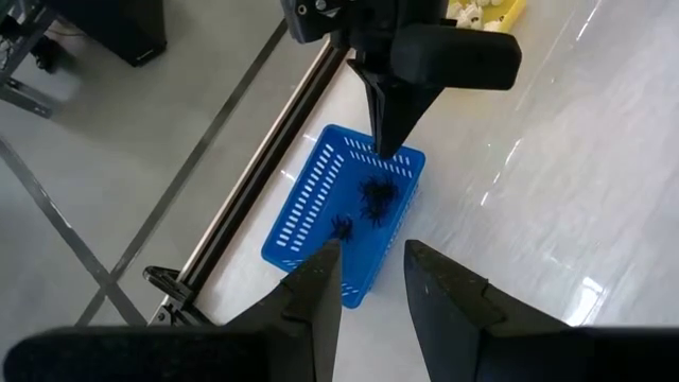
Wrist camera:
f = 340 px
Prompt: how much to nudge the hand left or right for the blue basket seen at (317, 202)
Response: Left: 0.039 metres.

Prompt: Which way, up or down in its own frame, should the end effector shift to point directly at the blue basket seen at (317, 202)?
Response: Down.

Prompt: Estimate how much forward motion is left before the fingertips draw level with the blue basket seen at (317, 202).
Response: Approx. 0.259 metres.

